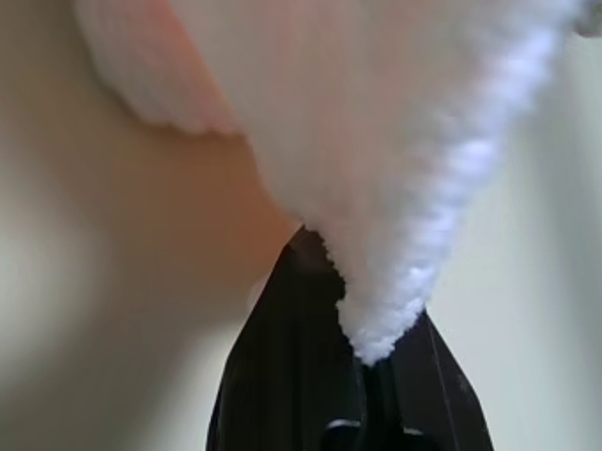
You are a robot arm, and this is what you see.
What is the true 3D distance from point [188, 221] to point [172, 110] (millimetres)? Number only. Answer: 24
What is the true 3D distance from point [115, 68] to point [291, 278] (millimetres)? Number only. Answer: 61
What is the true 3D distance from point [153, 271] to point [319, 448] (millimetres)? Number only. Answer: 66
